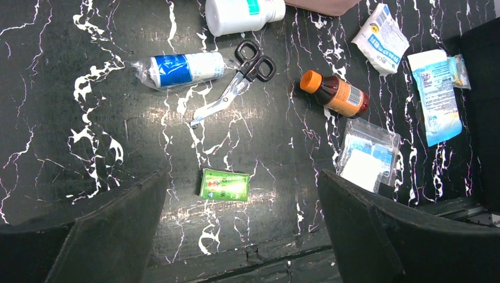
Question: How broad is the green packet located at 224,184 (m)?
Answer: It measures about 0.035 meters.

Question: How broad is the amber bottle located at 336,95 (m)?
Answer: It measures about 0.041 meters.

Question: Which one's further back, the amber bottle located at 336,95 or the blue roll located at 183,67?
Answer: The amber bottle.

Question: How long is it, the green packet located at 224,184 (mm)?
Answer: 59 millimeters end to end.

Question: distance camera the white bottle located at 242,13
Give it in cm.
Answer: 30.0 centimeters or so.

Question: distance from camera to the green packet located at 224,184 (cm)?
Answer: Roughly 30.4 centimeters from the viewpoint.

